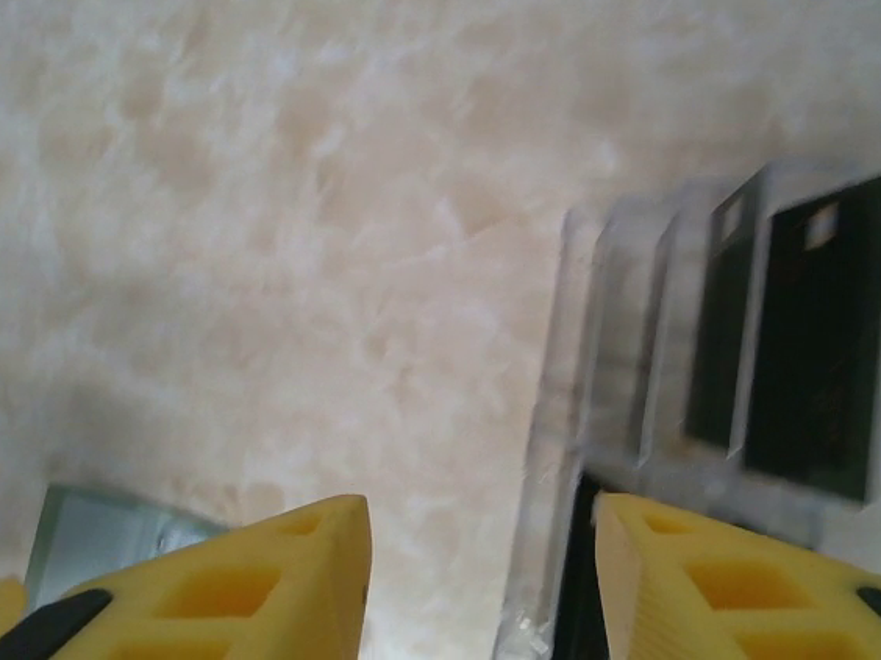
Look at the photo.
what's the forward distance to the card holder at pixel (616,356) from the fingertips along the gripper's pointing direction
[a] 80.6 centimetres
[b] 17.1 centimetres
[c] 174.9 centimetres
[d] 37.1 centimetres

[b]

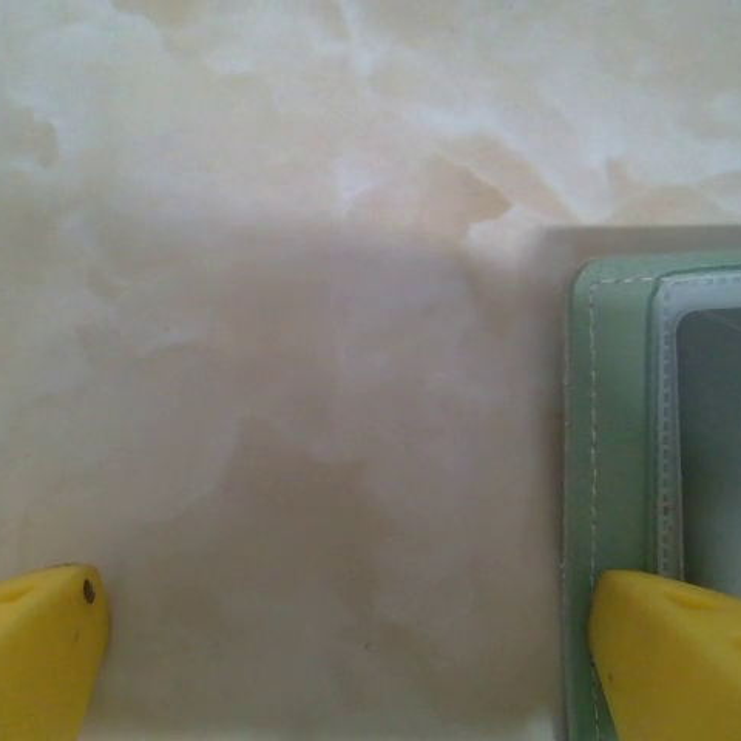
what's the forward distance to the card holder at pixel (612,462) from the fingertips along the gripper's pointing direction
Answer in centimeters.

1.0 centimetres

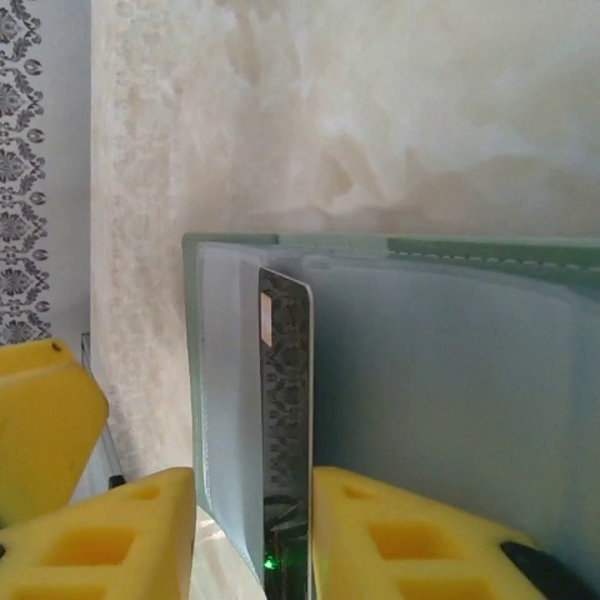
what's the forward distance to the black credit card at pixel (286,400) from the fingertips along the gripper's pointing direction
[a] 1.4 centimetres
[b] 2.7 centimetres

[a]

